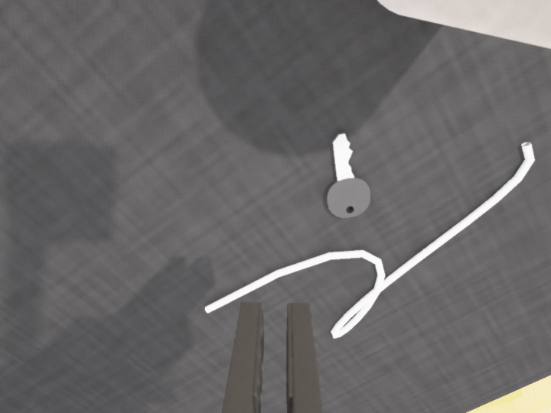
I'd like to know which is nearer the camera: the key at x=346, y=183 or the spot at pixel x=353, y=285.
the key at x=346, y=183
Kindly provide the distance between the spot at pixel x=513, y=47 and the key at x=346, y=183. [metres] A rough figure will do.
0.09 metres
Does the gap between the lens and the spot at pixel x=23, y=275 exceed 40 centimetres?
no
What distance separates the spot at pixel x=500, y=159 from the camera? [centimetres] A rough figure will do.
17 centimetres
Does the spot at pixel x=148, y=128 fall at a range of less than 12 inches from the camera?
yes
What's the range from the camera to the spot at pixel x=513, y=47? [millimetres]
151 millimetres
